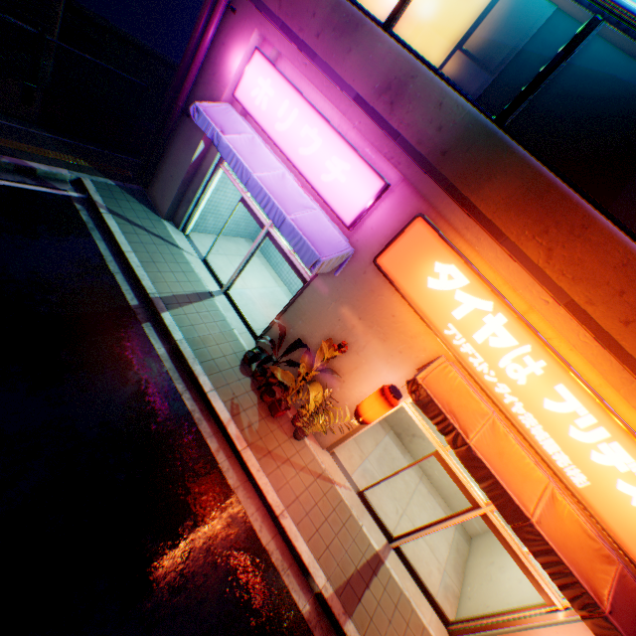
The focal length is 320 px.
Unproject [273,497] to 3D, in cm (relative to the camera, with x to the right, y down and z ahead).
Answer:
(-85, 345, 611)

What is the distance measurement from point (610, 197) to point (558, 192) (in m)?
0.93

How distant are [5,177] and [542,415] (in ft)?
38.8

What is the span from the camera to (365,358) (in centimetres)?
676

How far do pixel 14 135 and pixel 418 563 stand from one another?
14.2 metres

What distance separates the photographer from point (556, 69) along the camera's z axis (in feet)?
14.5

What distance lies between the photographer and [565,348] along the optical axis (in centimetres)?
509

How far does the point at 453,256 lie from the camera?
542 cm

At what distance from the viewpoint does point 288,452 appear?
699 cm

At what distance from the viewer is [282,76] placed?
6797 millimetres

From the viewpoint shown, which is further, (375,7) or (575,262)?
(375,7)

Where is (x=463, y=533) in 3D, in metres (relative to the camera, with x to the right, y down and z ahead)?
(4.10, 6.06, 8.95)

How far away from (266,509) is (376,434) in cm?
423

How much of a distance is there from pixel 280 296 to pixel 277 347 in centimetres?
389

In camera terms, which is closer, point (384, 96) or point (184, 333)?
point (384, 96)

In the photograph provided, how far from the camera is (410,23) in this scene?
5824 mm

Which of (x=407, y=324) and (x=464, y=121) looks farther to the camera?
(x=407, y=324)

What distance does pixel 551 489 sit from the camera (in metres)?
5.07

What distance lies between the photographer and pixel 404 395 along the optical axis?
21.3 feet

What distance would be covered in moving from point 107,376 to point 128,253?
3379 millimetres

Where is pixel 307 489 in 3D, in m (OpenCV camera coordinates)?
(-0.22, 3.61, 6.69)
